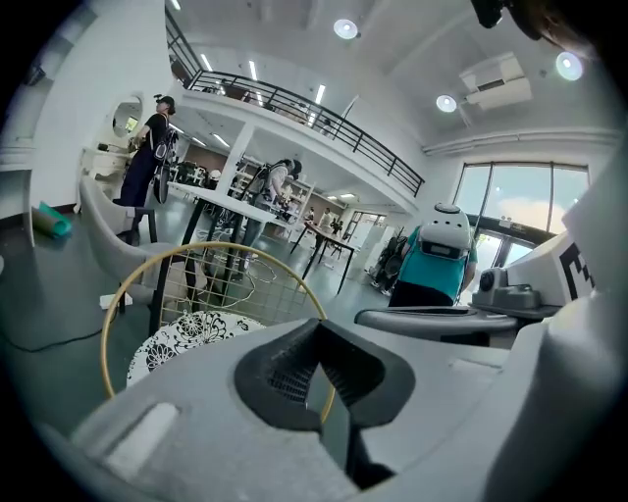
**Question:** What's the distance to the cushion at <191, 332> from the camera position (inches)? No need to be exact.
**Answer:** 11 in.

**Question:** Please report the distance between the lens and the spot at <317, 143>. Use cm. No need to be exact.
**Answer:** 304 cm.

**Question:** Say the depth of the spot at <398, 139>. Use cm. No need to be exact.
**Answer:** 375 cm.

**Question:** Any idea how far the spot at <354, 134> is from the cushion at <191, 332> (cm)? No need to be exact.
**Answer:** 458 cm.

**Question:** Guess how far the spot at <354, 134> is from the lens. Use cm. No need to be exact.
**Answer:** 327 cm.

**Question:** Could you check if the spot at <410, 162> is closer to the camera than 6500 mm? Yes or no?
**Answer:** Yes.

